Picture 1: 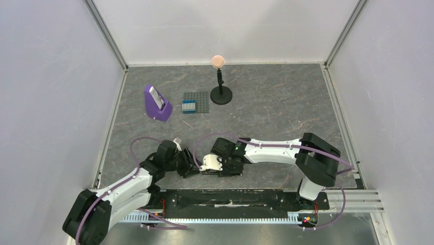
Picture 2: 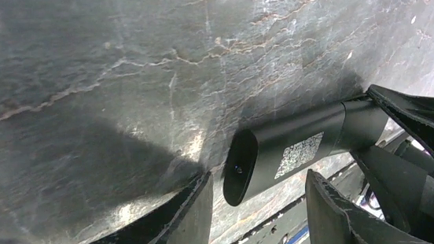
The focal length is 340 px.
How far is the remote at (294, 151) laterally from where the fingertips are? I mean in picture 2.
0.7 inches to the right
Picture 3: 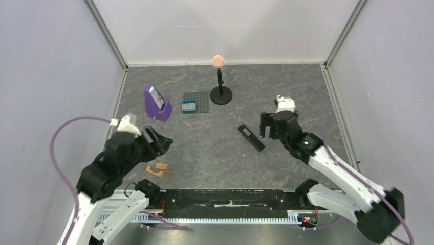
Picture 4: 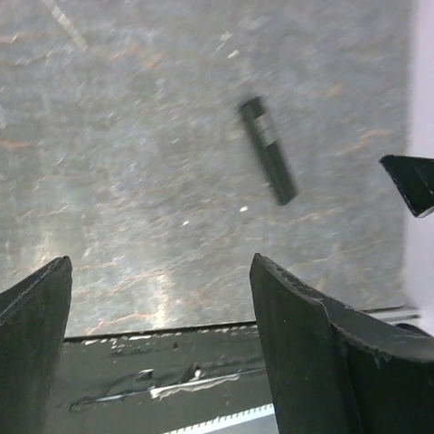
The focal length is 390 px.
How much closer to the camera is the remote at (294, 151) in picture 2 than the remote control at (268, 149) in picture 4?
14.6 inches
